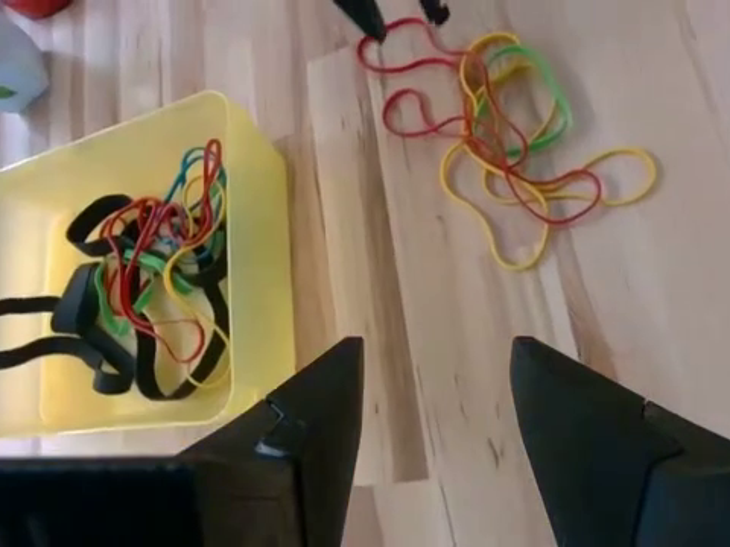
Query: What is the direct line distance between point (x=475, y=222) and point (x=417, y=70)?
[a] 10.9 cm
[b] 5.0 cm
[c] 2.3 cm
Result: [a] 10.9 cm
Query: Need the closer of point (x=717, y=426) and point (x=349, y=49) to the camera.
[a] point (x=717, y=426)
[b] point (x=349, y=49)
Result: [a] point (x=717, y=426)
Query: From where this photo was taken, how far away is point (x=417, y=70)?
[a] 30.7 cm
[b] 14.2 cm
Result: [a] 30.7 cm
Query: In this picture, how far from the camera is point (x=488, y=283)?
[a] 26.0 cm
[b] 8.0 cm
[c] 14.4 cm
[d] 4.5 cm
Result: [a] 26.0 cm
